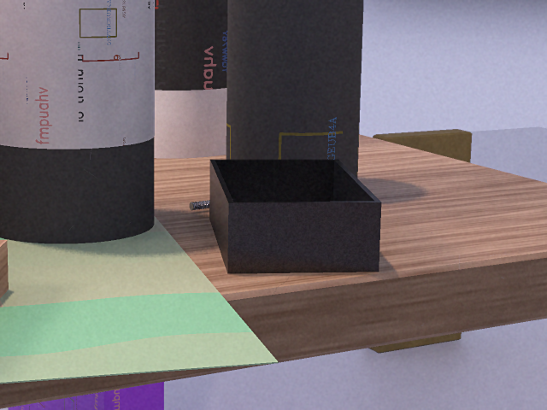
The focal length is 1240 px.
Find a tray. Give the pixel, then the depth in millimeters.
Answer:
(293, 224), 474 millimeters

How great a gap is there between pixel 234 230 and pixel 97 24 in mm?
104

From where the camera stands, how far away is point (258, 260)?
18.70 inches

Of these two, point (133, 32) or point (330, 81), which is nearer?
point (133, 32)

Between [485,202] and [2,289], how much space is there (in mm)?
272

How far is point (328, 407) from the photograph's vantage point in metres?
2.596

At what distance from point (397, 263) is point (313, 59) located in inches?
5.36

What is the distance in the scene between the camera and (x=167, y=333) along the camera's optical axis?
1.311ft

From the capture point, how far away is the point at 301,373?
2.799m

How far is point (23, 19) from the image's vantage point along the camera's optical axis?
0.496m

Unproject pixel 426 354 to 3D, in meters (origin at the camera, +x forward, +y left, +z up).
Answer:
(2.946, -0.366, -0.357)

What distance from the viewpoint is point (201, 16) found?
713 mm

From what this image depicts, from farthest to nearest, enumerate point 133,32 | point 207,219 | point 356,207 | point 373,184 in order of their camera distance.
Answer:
point 373,184 → point 207,219 → point 133,32 → point 356,207

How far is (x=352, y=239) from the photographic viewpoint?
0.478 m

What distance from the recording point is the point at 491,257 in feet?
1.667

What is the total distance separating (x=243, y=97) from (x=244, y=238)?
0.147 meters

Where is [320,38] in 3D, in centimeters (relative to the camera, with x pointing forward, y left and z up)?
(58.9, -2.3, 7.9)

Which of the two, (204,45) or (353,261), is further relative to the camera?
(204,45)
